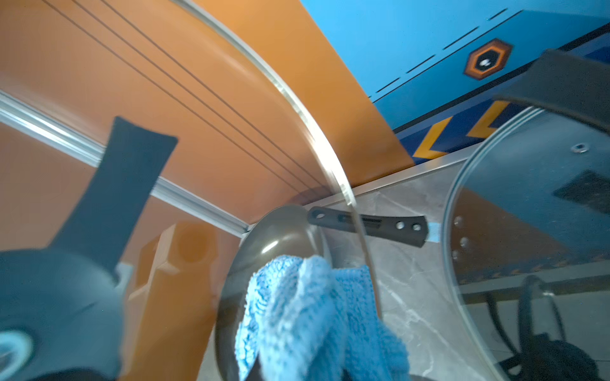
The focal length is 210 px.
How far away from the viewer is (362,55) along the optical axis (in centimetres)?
28.6

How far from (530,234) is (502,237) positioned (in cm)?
2.4

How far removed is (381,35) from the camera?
26.4 cm

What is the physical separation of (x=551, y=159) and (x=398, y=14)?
0.704 feet

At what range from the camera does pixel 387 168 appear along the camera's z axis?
0.440 metres

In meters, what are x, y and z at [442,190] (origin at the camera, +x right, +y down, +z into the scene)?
(0.230, 0.006, 0.340)

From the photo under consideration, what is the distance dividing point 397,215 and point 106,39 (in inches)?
21.32

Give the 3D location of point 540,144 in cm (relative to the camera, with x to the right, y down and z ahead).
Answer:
(24.9, -4.0, 22.0)

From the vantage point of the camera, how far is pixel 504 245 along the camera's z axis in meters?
0.220

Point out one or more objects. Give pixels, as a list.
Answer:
- cloth (313, 313)

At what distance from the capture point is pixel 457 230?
0.758 feet

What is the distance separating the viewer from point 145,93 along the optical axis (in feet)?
1.307

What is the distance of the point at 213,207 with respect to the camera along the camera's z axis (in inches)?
27.35

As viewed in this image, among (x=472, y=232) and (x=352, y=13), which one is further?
(x=352, y=13)

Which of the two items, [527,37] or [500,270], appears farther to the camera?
[527,37]

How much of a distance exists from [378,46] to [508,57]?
0.155 m

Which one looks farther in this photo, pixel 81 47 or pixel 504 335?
pixel 81 47

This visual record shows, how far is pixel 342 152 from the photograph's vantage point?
1.413 ft
